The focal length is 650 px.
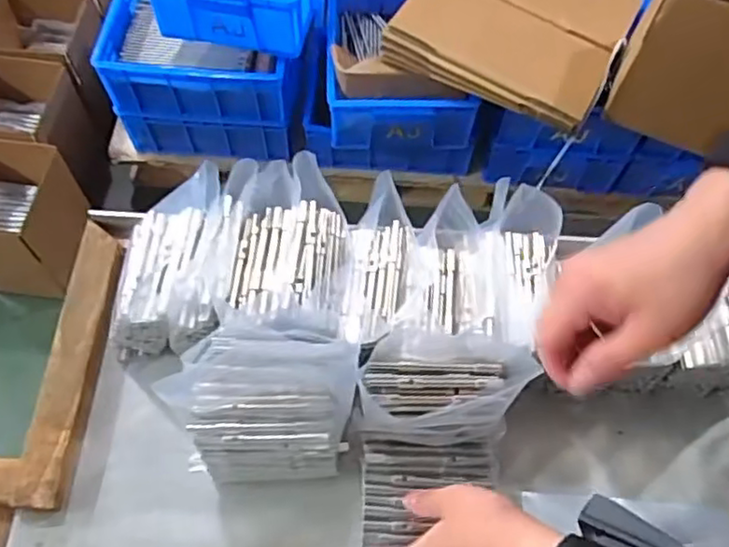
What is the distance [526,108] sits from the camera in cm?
104.6

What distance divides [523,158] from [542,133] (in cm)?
7.8

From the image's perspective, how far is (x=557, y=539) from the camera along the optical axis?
41.9 centimetres

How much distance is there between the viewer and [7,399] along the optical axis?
1264 millimetres

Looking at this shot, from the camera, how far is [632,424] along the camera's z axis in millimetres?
630

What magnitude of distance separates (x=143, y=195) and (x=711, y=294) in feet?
4.247

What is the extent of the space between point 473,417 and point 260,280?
221mm

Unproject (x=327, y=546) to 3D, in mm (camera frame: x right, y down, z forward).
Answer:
(-33, 243, 579)

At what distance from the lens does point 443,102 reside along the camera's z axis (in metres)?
1.111

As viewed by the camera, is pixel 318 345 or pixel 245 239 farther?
pixel 245 239

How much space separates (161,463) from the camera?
0.605 metres

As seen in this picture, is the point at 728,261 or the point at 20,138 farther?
the point at 20,138

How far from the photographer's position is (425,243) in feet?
1.974

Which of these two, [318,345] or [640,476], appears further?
[640,476]

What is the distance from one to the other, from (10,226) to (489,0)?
3.275ft

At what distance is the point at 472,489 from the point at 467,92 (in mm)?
779

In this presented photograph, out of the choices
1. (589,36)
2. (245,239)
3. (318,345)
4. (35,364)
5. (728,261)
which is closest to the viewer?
(728,261)

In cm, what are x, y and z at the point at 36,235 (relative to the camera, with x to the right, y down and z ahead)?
(-58.4, -6.7, 116.2)

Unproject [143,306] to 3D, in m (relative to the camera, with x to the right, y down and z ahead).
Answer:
(-0.196, 0.029, 0.576)

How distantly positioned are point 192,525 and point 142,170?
1.010 m

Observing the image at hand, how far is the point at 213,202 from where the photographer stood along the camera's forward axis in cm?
59.4

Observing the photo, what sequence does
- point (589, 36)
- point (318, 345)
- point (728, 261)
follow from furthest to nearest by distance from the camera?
point (589, 36) → point (318, 345) → point (728, 261)

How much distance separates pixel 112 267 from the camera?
0.680 meters
